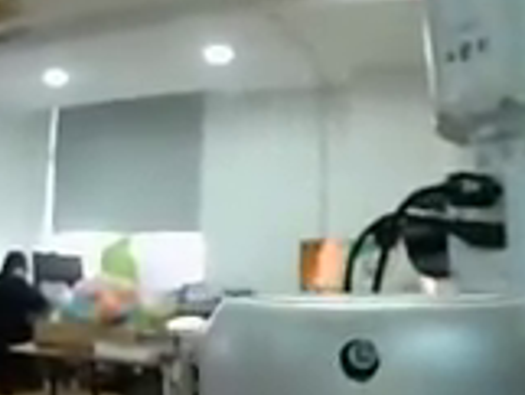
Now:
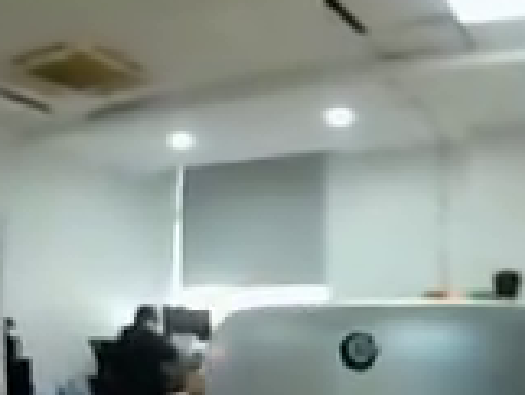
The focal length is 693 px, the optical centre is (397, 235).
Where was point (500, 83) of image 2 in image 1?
[389, 20]
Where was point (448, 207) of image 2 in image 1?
[328, 153]
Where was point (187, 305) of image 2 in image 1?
[58, 251]
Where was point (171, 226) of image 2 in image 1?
[43, 169]
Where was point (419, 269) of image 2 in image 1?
[296, 217]
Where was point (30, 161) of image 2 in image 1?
out of view
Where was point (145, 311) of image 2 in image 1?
[14, 258]
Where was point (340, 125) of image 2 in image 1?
[220, 63]
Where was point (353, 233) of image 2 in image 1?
[229, 179]
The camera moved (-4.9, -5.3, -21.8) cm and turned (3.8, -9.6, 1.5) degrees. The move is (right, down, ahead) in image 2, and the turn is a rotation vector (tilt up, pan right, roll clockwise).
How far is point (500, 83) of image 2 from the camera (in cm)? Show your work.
Same point in image 1: (389, 20)
Lens distortion: too large to triangulate
Estimated depth ≈ 441.5 cm
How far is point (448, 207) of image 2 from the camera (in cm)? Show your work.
Same point in image 1: (328, 153)
Lens distortion: small
Without the rotation = (328, 153) rotated by (-3.8, 9.6, -1.5) degrees = (443, 200)
Shift in y = 200 - 207 = -7 px, too small to triangulate
Estimated depth ≈ 509.9 cm
